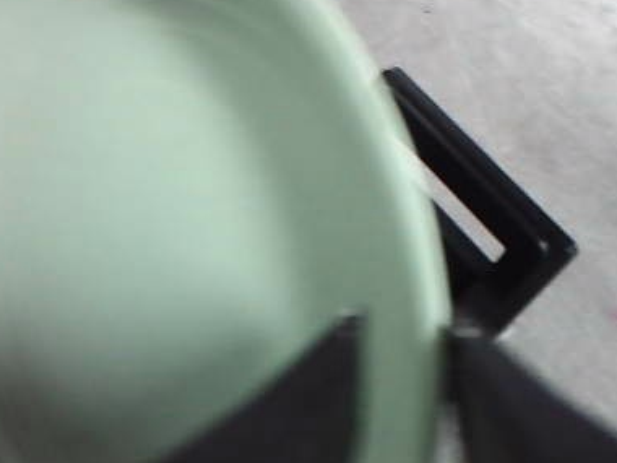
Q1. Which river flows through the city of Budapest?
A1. The Danube

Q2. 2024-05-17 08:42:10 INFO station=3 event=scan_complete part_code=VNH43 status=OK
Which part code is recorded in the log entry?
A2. The recorded part code is VNH43.

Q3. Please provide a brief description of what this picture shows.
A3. The picture shows a blurred close-up of a pale green, rounded dish in front of a black, angular object on a light grey surface, with dark gripper parts along the bottom edge.

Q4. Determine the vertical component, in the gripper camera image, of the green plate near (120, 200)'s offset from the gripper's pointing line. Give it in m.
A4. up by 0.010

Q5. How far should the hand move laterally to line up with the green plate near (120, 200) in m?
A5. left by 0.064

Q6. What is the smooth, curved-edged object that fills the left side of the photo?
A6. It appears to be a pale green plate or shallow bowl.

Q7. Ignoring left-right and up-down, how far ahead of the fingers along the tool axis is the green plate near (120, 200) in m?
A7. 0.040

